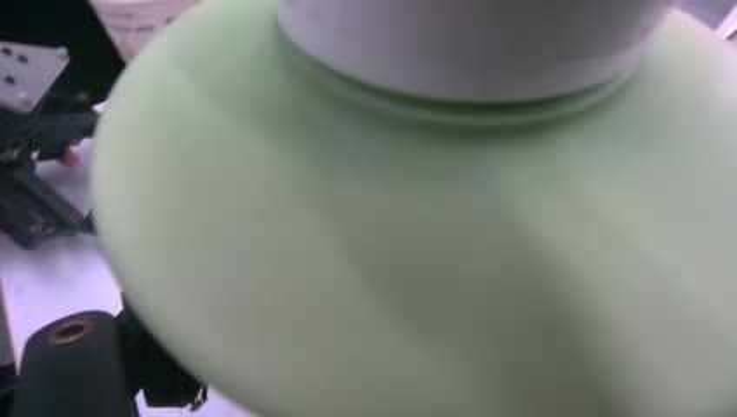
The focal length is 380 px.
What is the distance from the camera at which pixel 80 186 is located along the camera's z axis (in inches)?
12.35

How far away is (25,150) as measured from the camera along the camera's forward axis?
9.73 inches

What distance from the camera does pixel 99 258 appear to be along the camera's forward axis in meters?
0.28

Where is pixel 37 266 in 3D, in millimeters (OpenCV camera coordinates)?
(-245, 43, 278)

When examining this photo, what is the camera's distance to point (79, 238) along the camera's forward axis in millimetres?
290

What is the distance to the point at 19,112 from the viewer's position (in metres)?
0.22

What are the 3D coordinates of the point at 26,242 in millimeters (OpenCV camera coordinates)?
(-225, 22, 248)

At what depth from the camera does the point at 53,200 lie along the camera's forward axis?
247 millimetres

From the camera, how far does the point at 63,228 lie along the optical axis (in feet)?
0.83

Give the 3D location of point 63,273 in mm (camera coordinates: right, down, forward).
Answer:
(-223, 47, 275)

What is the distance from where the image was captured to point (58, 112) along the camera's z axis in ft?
0.90

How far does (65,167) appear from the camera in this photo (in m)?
0.32
